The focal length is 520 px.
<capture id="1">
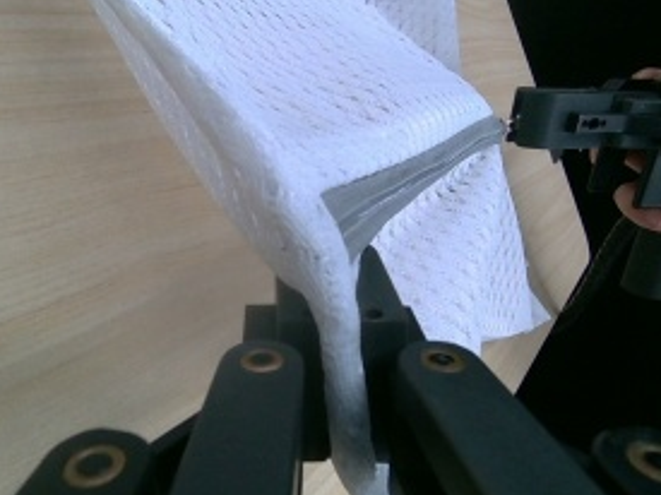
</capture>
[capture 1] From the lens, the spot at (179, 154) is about 16.4 cm away.
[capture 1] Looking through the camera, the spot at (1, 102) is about 12.2 cm away.
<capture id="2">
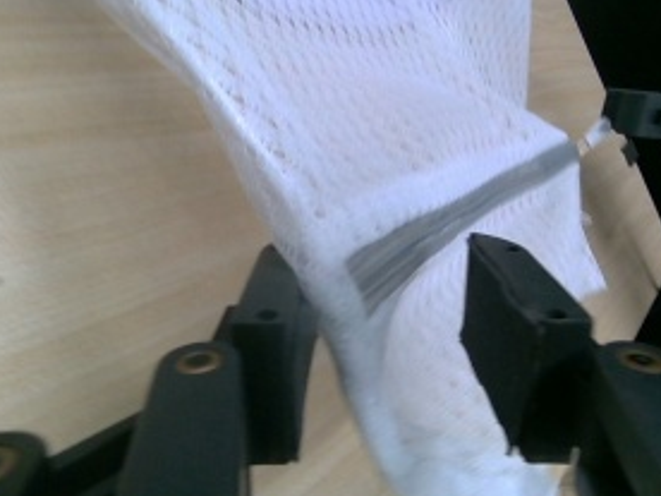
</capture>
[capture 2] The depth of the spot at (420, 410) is 18.6 cm.
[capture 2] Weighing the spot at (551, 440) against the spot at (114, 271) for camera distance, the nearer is the spot at (551, 440).
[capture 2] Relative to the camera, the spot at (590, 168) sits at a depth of 42.3 cm.
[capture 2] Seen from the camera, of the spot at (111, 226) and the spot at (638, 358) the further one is the spot at (111, 226).
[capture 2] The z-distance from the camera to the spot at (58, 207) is 12.6 cm.
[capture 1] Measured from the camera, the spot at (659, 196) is 25.4 cm away.
